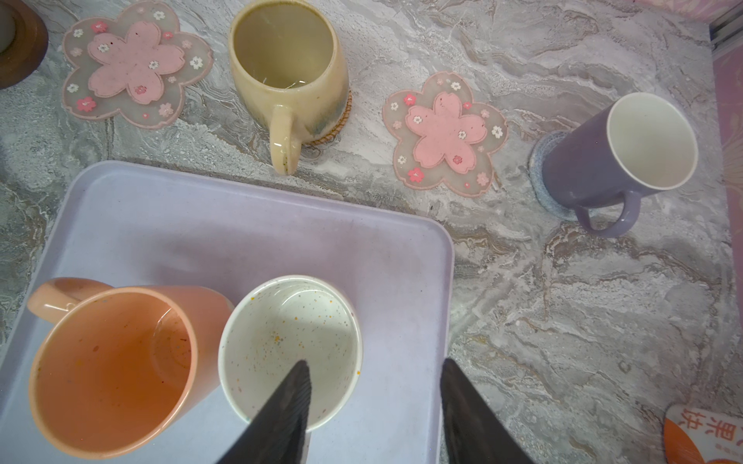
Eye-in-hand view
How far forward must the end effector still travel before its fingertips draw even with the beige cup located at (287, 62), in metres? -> 0.231 m
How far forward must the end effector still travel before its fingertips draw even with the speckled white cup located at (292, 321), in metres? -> 0.122 m
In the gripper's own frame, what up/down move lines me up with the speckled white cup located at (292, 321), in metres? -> down 0.098 m
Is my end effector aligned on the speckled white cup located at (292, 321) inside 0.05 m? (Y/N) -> N
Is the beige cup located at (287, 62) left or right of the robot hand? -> left
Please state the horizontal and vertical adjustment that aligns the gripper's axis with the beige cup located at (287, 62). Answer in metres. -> left 0.085 m; up 0.109 m
